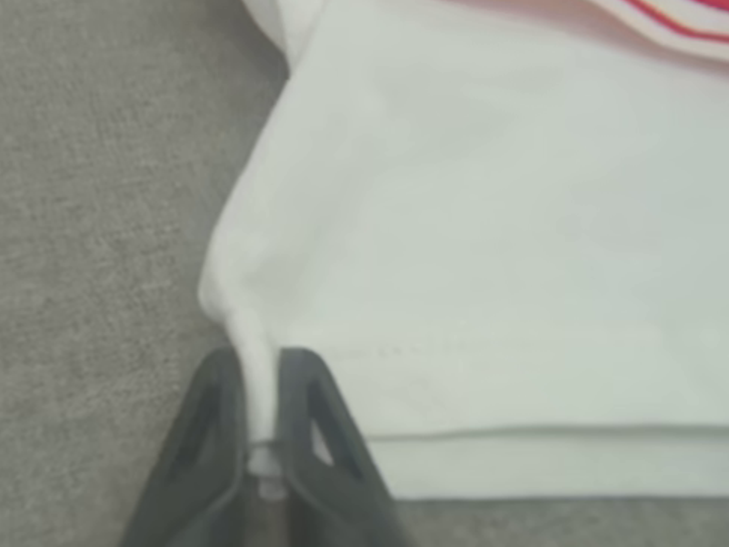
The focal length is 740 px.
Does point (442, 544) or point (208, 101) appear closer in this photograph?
point (442, 544)

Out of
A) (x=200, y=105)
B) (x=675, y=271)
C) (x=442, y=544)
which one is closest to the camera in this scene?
(x=442, y=544)

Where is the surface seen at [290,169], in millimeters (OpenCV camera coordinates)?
(-11, -16, 111)

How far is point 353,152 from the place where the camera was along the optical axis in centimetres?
11.6

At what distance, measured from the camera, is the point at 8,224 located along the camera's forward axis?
0.399 feet

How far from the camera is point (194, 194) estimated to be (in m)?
0.131

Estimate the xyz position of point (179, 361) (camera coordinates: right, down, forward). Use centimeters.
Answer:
(-2.7, 1.3, 10.9)

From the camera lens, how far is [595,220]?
12.0cm

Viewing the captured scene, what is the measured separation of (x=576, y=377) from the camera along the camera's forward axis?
108 mm

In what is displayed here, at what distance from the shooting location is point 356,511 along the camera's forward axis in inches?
2.84

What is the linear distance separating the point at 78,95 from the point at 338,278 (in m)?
0.075

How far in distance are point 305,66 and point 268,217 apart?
1.09 inches

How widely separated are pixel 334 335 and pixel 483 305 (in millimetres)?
23

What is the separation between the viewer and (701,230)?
121mm

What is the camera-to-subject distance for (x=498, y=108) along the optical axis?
0.126 meters

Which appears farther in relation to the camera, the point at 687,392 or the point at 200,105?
the point at 200,105

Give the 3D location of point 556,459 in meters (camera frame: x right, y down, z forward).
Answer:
(0.026, 0.025, 0.104)

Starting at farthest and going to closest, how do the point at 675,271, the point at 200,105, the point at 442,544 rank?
the point at 200,105, the point at 675,271, the point at 442,544

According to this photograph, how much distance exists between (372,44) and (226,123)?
0.117ft

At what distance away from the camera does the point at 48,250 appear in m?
0.119

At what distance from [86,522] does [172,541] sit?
31 mm

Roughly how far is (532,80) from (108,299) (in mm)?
79

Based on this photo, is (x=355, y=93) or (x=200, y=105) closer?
(x=355, y=93)
